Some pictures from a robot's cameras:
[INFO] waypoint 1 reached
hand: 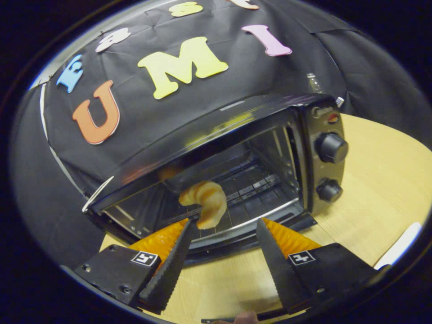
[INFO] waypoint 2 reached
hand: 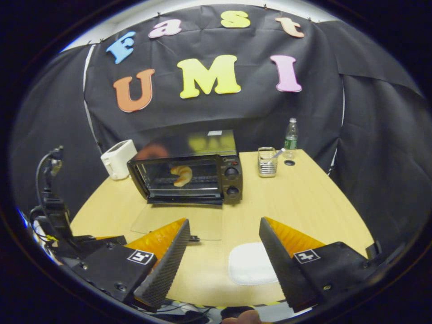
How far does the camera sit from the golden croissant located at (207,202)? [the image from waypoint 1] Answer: 24.4 cm
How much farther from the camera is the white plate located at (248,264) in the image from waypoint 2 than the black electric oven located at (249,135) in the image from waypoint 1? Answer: 13.3 cm
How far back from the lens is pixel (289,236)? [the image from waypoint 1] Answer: 9.2 cm
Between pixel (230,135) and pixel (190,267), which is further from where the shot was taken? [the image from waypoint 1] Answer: pixel (190,267)
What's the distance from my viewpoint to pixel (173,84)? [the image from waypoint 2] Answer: 70.8 cm
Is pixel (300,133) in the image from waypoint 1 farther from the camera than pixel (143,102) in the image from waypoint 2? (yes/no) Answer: no
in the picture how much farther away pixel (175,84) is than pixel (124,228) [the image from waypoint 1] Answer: 36.3 cm
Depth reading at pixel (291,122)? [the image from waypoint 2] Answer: 61.2 cm
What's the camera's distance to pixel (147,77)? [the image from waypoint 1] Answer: 48.2 cm
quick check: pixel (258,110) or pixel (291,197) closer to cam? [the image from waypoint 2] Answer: pixel (291,197)
